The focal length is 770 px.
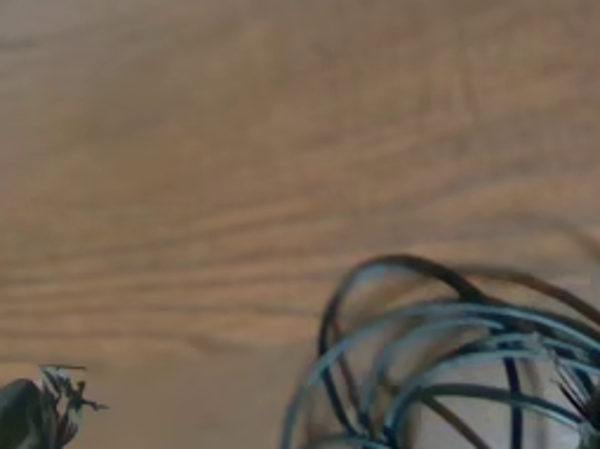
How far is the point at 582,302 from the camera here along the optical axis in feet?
1.041

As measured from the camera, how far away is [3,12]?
0.509m

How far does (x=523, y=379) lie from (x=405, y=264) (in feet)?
0.234

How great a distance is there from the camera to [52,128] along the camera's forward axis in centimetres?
47.8

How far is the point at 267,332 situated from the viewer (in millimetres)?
393

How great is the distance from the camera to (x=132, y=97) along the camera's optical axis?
0.446m

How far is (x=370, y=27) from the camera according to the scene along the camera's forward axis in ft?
1.216

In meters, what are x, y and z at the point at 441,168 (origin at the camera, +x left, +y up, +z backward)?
(-0.065, 0.026, -0.350)

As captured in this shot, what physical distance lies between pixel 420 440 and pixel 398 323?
0.053 m

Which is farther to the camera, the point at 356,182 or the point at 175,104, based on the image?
the point at 175,104

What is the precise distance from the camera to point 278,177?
15.50 inches

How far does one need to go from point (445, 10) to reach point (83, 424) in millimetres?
307

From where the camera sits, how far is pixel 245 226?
0.403 m

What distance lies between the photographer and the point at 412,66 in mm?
359

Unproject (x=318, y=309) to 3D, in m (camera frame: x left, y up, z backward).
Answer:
(-0.009, -0.041, -0.379)

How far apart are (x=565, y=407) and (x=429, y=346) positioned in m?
0.063

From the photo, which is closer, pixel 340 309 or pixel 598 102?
pixel 598 102

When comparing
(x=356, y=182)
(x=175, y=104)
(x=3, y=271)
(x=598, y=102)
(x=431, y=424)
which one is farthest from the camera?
(x=3, y=271)

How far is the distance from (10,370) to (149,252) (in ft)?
0.435

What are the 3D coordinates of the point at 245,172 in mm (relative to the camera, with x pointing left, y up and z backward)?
(29, 28, -404)

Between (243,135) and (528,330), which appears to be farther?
(243,135)

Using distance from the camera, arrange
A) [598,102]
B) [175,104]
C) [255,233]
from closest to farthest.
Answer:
[598,102] < [255,233] < [175,104]
